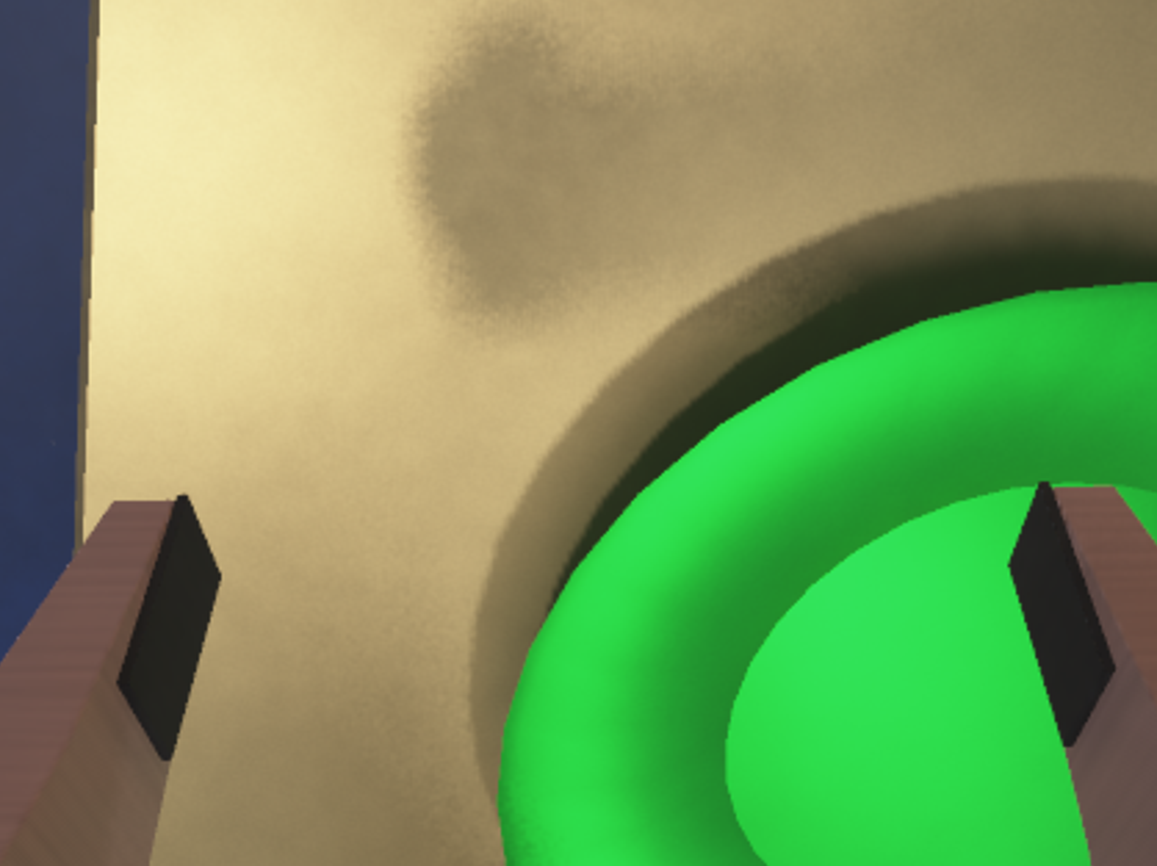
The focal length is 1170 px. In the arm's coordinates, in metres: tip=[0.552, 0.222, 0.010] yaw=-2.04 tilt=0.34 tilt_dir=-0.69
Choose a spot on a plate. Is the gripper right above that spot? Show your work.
Plate: at (870, 676)
Where the gripper would land: (576, 256)
Gap right in the picture: about 0.051 m
Gap up in the picture: about -0.084 m
Picture right, in the arm's axes = (cos(yaw), sin(yaw)) = (cos(-2.04), sin(-2.04)) = (-0.452, -0.892)
Picture up, in the arm's axes = (-sin(yaw), cos(yaw)) = (0.892, -0.452)
Move = gap right * picture right + gap up * picture up = 0.051 * (-0.452, -0.892) + (-0.084) * (0.892, -0.452) = (-0.098, -0.008) m
New position = tip + move = (0.552, 0.222) + (-0.098, -0.008) = (0.454, 0.214) m
Length of the move = sqrt((-0.098)^2 + (-0.008)^2) = 0.098 m
Lined up (within 0.02 m)? 0.098 >= 0.02, so no
